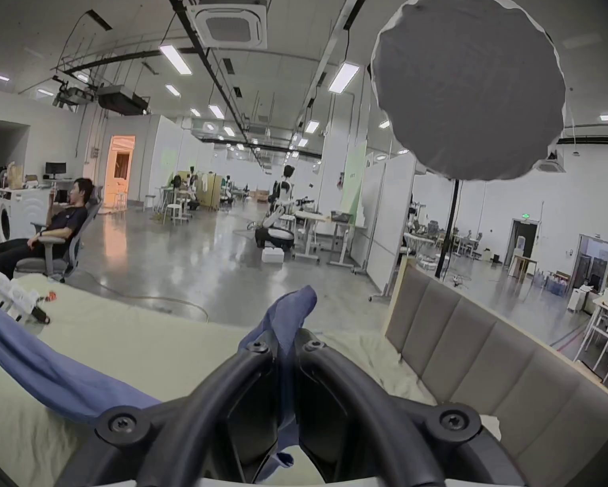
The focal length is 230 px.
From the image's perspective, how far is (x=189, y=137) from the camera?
5967mm

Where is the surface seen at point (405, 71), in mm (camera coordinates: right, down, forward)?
(391, -636, 632)

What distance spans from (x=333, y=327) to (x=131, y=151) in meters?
7.176

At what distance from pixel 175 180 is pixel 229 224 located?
1869 mm

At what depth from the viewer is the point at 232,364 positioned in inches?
2.78

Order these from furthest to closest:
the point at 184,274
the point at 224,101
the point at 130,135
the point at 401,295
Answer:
1. the point at 224,101
2. the point at 130,135
3. the point at 184,274
4. the point at 401,295

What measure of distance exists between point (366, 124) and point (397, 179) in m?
3.810

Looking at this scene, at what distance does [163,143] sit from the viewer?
17.645ft

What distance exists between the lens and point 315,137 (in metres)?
6.629

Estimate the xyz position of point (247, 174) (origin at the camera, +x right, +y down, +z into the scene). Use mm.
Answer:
(-1750, -2153, 6669)

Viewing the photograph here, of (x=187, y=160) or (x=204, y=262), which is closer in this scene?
(x=204, y=262)

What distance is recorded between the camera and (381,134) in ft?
20.557

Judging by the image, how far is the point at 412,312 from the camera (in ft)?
2.640

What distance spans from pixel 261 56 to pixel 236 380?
22.546 ft

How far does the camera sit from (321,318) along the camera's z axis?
2.007 metres

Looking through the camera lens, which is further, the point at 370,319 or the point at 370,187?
the point at 370,187

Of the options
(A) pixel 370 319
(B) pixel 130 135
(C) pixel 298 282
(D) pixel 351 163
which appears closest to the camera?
(A) pixel 370 319

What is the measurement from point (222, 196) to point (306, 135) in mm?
3251

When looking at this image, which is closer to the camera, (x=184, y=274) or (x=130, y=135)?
(x=184, y=274)

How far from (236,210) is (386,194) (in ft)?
15.535

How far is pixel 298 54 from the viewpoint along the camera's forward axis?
4488 mm

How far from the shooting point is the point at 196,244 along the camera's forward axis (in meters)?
3.559

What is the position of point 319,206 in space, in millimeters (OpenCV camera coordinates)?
(384, -927, 5621)
